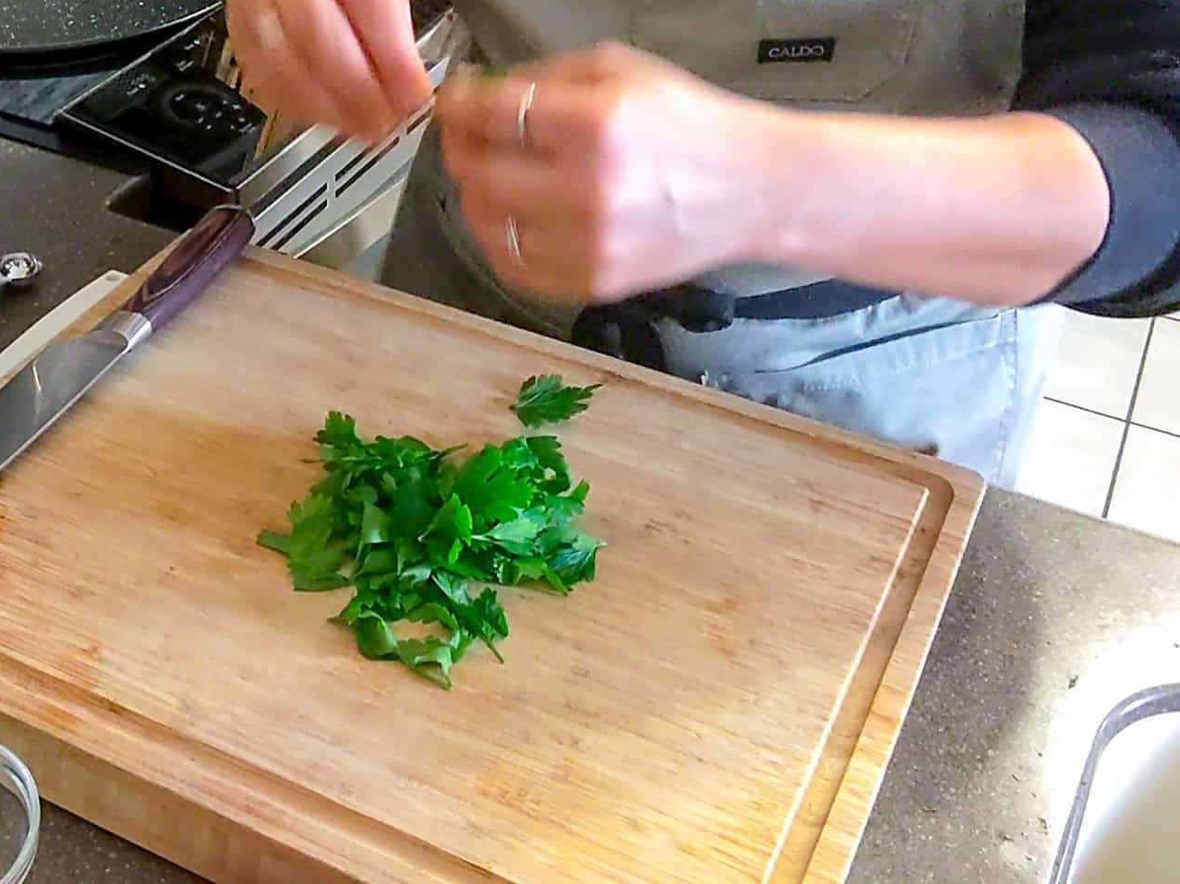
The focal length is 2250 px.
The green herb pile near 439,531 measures 14.1 cm across.
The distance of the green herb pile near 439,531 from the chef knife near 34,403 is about 21.6 cm.
